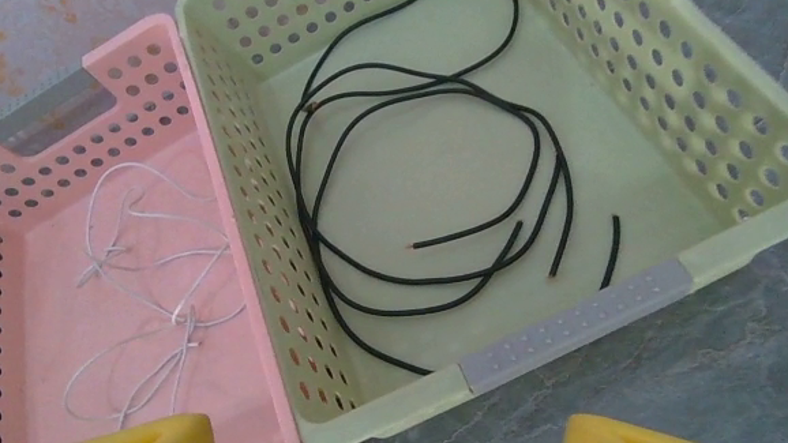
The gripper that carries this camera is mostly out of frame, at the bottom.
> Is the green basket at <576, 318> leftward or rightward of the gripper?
From what I can see, right.
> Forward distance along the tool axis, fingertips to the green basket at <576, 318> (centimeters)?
It's 8 centimeters.
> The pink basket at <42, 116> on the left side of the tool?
Yes
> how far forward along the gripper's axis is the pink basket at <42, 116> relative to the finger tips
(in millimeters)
Looks like 270 millimeters.
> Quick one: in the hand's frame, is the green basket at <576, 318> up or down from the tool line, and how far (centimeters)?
Move 3 centimeters down.
